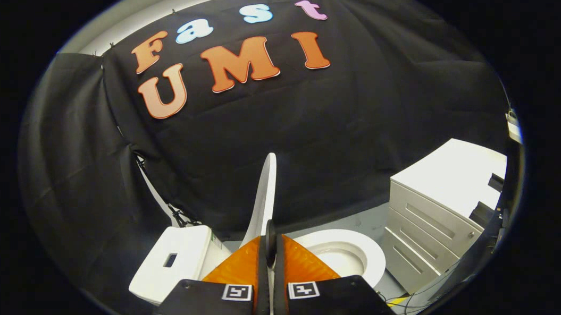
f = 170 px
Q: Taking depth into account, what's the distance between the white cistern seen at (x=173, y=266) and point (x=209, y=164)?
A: 33.6 inches
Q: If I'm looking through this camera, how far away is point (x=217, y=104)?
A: 37.8 inches
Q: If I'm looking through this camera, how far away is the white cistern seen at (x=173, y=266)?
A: 12.4 inches
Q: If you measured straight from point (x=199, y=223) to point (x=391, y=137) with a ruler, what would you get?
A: 70.0 inches
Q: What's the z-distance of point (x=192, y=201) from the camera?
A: 48.6 inches
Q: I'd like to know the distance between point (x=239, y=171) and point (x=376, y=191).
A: 45.3 inches
